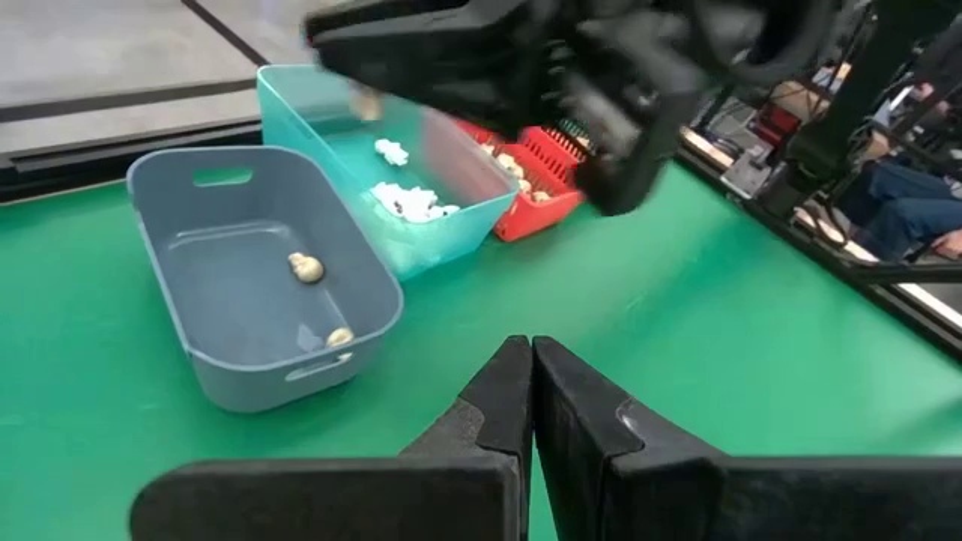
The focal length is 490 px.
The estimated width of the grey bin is 0.113 m.
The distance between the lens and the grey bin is 0.309 m.
